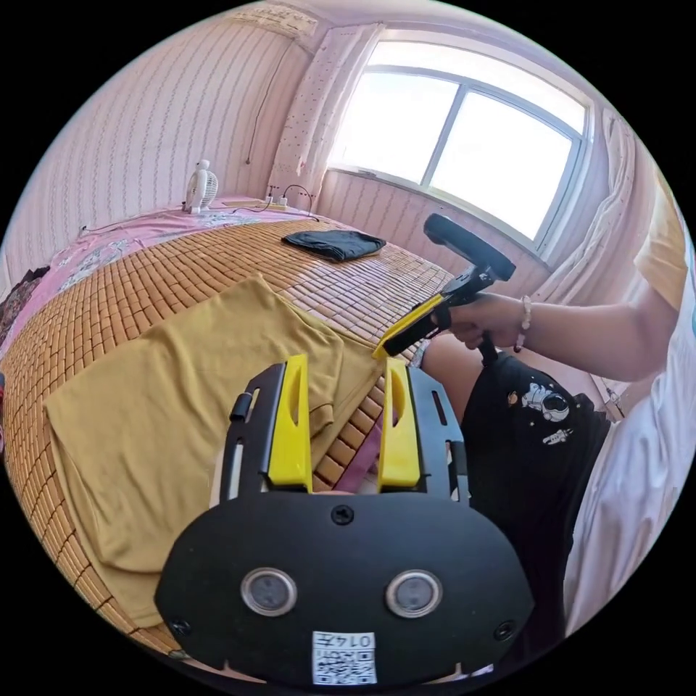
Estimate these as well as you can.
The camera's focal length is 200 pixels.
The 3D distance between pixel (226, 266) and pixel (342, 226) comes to 82 cm.
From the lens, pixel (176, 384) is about 19 cm away.
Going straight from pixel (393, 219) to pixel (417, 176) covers 44 cm.
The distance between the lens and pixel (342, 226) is 102 cm.
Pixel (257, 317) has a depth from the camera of 31 cm.
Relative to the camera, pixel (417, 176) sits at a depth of 120 cm.
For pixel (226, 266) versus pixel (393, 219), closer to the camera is pixel (226, 266).
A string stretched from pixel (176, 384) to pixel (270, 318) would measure 17 cm.
